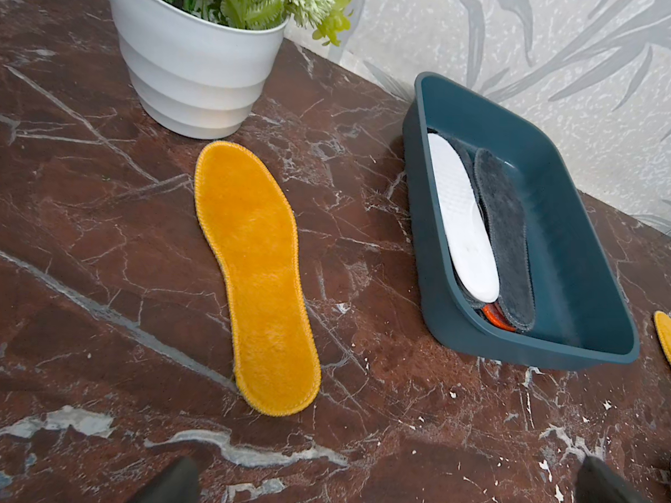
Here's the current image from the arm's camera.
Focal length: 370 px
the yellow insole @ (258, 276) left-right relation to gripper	Left.
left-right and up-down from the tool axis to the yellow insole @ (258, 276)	Left: 10.5 centimeters, down: 5.2 centimeters.
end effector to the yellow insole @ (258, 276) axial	19.9 centimeters.
